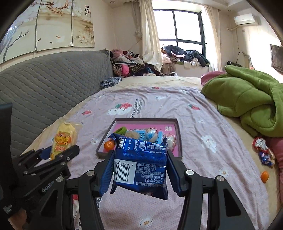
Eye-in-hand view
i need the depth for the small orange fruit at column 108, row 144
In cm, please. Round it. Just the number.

39

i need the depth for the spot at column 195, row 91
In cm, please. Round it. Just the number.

78

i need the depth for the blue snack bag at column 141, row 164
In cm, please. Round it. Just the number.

10

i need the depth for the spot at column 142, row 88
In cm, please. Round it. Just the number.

94

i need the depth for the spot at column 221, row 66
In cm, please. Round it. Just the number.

187

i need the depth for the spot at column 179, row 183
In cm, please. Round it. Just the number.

7

